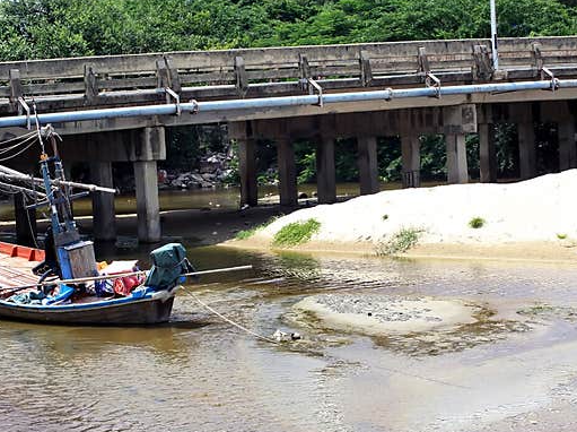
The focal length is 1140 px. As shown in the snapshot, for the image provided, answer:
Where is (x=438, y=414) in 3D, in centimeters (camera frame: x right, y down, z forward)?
(170, 224, 1296)

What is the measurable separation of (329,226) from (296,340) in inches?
417

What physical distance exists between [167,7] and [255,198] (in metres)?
22.7

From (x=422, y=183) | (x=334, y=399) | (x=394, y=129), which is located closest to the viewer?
(x=334, y=399)

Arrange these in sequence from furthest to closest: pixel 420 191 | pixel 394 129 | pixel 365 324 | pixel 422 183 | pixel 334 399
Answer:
pixel 422 183
pixel 394 129
pixel 420 191
pixel 365 324
pixel 334 399

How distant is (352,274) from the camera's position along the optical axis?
23271 millimetres

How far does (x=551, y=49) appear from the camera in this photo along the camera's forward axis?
3362cm

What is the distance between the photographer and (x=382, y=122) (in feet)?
111

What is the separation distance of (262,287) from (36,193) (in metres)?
4.67

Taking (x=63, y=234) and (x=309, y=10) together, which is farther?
(x=309, y=10)

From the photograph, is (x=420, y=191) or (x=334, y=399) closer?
(x=334, y=399)

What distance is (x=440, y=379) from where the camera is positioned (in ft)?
47.5

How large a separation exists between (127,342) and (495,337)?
5658 millimetres

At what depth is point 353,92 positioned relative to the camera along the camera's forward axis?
30.1 m

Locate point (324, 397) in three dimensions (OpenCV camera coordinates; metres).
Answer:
(0.44, 2.20, 13.91)

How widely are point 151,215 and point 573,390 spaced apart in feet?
53.2

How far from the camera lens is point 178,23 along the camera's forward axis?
180 ft

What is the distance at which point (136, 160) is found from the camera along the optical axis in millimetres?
27960

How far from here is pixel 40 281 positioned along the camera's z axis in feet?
68.1

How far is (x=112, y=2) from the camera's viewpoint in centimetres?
5068

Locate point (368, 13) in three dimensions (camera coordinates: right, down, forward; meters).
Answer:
(4.00, -10.13, 57.19)

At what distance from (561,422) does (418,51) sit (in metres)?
20.1
